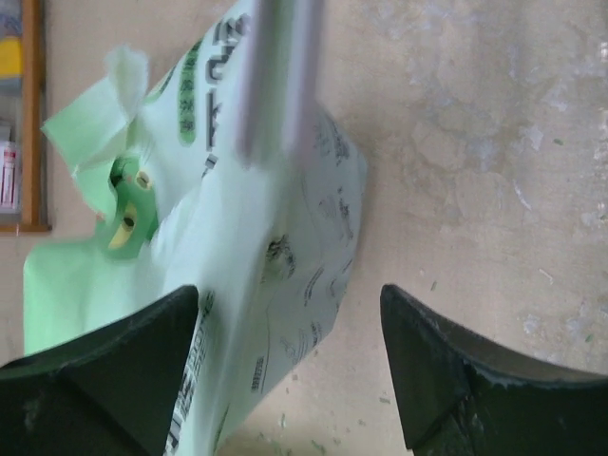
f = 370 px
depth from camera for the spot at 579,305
9.1 in
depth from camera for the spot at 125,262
6.8 in
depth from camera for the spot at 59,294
6.4 in
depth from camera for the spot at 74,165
8.9 in
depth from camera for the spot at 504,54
9.5 in
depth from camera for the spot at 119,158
8.2 in
